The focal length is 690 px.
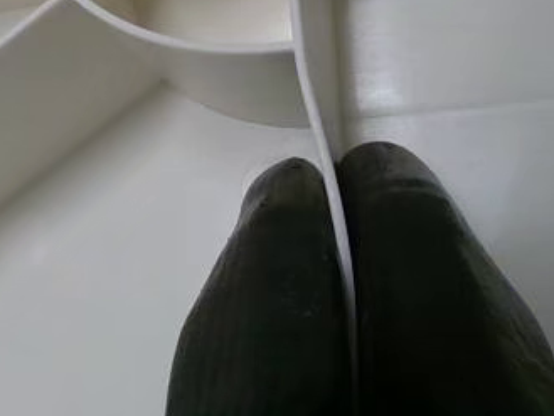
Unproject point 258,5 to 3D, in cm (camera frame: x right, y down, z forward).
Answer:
(-0.3, -3.9, 12.7)

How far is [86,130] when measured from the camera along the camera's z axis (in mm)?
133

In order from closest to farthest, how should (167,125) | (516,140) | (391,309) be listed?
1. (391,309)
2. (516,140)
3. (167,125)

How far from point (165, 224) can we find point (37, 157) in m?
0.029

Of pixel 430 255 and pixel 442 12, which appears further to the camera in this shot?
pixel 442 12

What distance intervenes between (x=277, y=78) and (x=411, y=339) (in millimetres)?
52

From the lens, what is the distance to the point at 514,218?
0.353ft

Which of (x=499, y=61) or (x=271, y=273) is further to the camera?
(x=499, y=61)

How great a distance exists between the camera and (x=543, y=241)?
0.106 metres

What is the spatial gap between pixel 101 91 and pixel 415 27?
0.059m

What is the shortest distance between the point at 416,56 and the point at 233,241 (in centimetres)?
5.9

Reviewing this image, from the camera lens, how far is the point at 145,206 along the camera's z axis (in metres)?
0.131

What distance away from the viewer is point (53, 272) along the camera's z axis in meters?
0.135

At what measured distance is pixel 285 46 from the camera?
92 millimetres

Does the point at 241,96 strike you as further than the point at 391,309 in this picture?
Yes

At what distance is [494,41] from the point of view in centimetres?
11.2

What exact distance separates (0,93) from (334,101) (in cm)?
5.7

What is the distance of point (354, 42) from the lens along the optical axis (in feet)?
0.396

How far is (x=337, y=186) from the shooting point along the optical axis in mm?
83

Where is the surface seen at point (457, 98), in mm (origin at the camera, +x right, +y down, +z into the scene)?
(31, -19, 114)

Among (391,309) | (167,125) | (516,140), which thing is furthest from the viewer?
(167,125)

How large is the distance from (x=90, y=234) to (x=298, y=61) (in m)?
0.062

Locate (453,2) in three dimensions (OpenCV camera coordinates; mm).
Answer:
(31, -36, 115)
